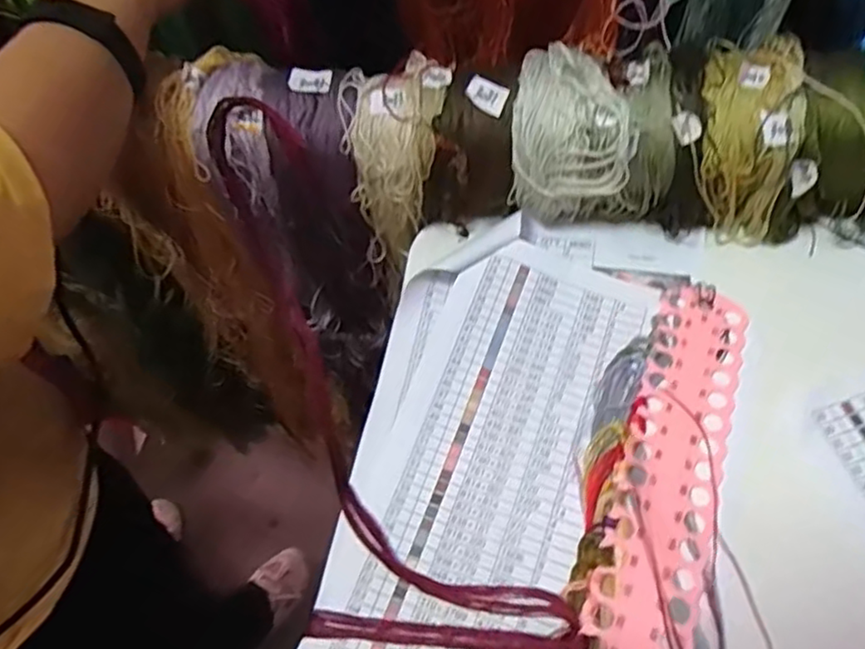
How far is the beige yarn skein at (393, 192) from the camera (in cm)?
50.2
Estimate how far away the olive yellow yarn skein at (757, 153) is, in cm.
44.8
